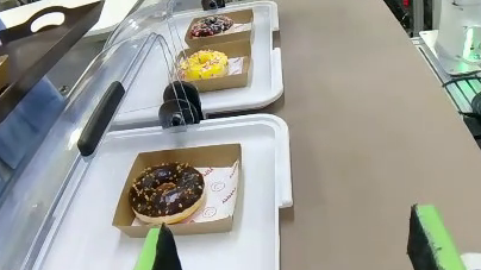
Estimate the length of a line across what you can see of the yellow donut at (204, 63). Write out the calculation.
Real size ≈ 8.7 cm
Opposite edges: (179, 67), (228, 62)
Apparent size = √((228 − 179)² + (67 − 62)²) = 49 px
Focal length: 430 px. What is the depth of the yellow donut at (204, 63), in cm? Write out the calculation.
Depth = focal length × real size ÷ apparent size = 430 × 8.7 ÷ 49 = 76.3 cm
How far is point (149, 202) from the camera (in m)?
0.479
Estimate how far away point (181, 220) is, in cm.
46.4
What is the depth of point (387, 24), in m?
0.866
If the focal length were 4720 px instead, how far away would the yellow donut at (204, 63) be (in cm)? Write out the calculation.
Depth = focal length × real size ÷ apparent size = 4720 × 8.7 ÷ 49 = 838.0 cm
